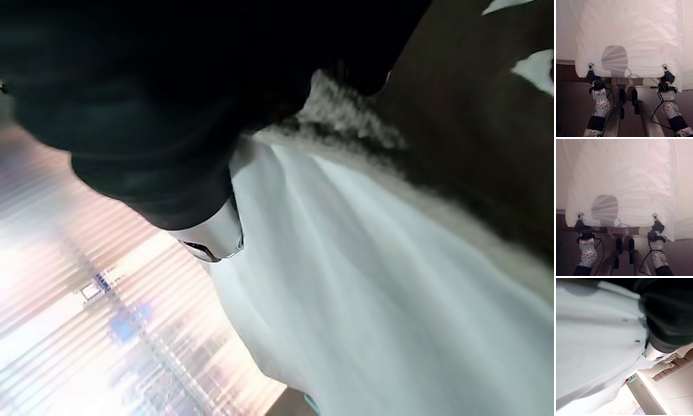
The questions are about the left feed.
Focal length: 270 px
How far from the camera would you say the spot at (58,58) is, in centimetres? 10.1
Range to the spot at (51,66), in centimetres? 10.3
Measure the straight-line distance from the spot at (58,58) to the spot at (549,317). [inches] 8.2
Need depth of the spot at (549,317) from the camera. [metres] 0.102
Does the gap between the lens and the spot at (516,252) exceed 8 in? no
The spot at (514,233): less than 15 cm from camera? yes
